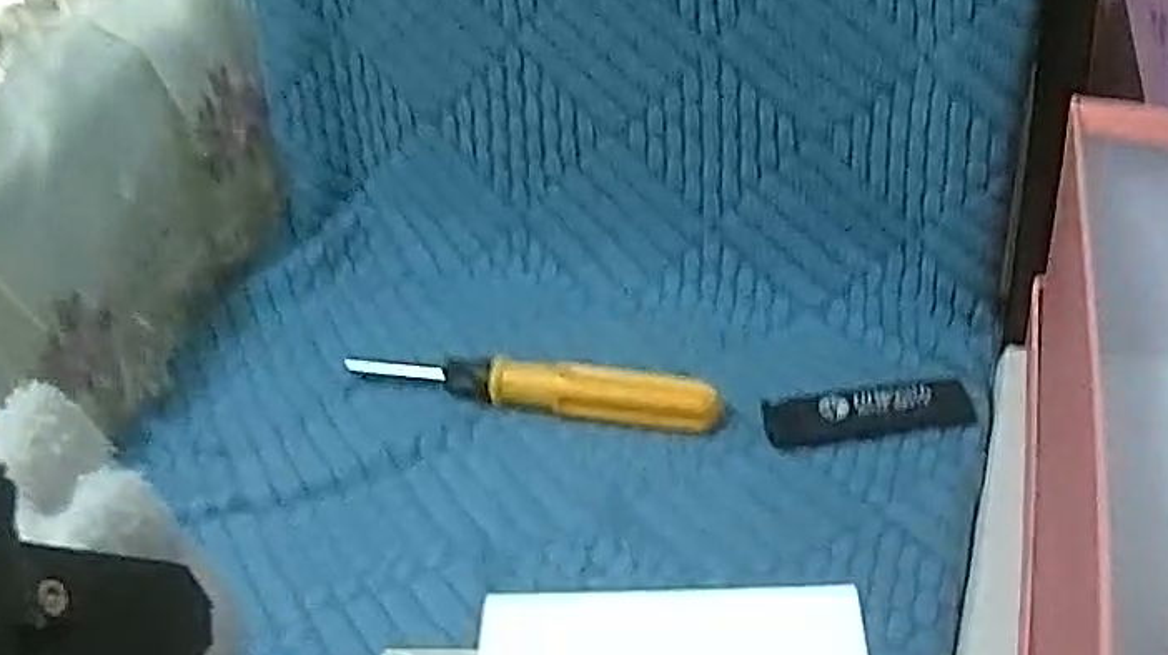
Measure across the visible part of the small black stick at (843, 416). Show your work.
Physical size ≈ 8.8 cm
Opposite edges: (764, 427), (975, 399)
Size in pixels = sqrt((975 - 764)^2 + (427 - 399)^2) = 213 px
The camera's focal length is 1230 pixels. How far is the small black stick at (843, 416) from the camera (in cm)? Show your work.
Distance = focal length * physical size / size in pixels = 1230 * 8.8 / 213 = 50.8 cm
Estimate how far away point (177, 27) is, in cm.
54.3
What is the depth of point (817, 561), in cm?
44.2
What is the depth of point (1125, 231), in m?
0.470
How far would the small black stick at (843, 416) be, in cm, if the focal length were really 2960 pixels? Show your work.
Distance = focal length * physical size / size in pixels = 2960 * 8.8 / 213 = 122.3 cm
